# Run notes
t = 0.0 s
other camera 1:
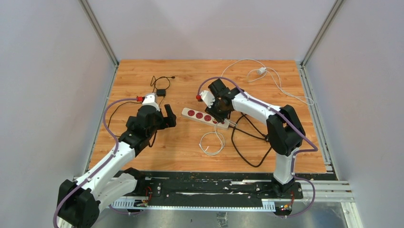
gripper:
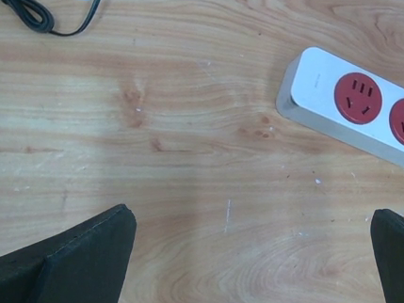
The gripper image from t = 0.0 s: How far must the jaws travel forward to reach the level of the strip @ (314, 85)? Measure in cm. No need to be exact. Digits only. 14
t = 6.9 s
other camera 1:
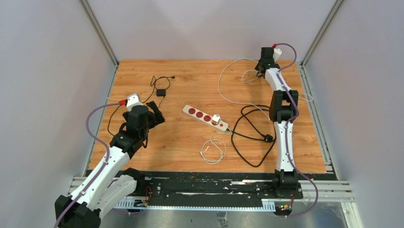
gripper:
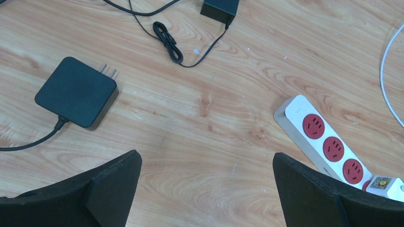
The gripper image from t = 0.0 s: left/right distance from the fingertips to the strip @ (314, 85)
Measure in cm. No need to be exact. right by 4
